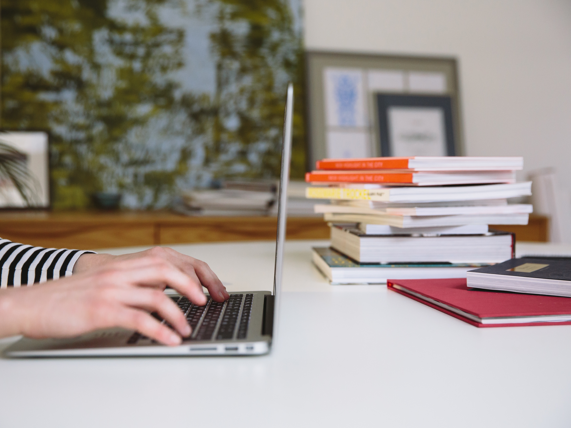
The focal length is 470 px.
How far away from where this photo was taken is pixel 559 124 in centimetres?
290

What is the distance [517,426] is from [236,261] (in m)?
0.79

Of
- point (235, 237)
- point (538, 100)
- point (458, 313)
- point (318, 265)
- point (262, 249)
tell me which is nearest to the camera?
point (458, 313)

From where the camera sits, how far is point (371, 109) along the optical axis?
100 inches

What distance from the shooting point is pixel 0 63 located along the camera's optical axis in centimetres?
218

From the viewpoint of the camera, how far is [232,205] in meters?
2.12

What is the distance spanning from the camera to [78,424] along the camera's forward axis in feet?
1.13

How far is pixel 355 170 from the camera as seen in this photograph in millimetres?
904

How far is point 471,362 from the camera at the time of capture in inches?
18.6

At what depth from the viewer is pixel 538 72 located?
287 cm

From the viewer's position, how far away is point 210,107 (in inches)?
95.2

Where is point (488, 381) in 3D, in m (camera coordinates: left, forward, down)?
(-0.19, 0.43, 0.15)

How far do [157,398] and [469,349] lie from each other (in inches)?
13.0

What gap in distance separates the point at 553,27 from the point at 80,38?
273 cm

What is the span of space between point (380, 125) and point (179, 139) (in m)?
1.07

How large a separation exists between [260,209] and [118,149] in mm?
794

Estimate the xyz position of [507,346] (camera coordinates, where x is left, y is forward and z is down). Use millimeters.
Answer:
(-244, 517, 145)

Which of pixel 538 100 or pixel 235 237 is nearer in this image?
pixel 235 237

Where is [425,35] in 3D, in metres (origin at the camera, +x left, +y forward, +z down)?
(-0.81, 2.70, -1.03)

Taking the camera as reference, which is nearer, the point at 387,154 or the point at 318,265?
the point at 318,265

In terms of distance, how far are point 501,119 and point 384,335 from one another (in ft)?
8.65

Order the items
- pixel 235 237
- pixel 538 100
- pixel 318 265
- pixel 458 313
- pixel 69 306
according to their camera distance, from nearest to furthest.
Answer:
pixel 69 306
pixel 458 313
pixel 318 265
pixel 235 237
pixel 538 100

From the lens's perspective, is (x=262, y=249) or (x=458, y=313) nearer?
(x=458, y=313)
